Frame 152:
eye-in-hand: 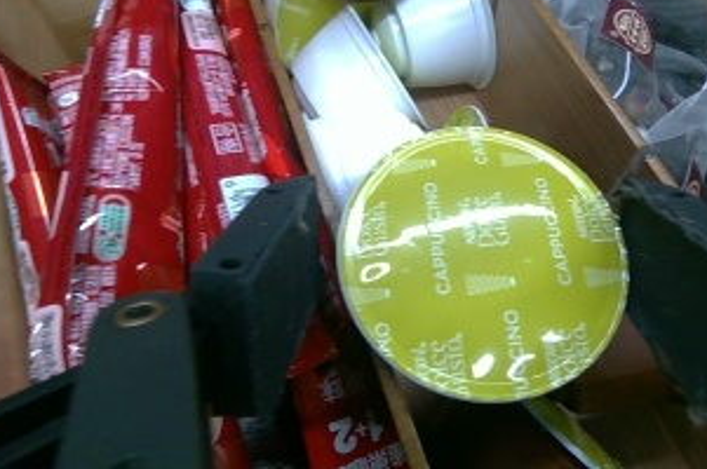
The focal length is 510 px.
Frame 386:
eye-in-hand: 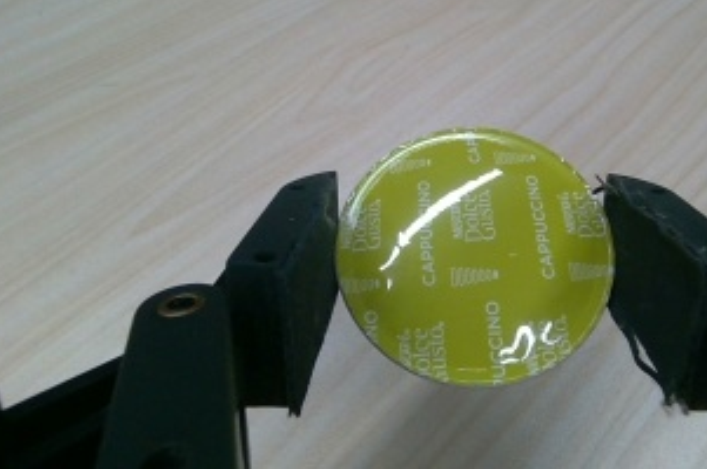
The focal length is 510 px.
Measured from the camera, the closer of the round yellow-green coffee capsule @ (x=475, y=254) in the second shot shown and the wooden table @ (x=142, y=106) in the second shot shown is the round yellow-green coffee capsule.
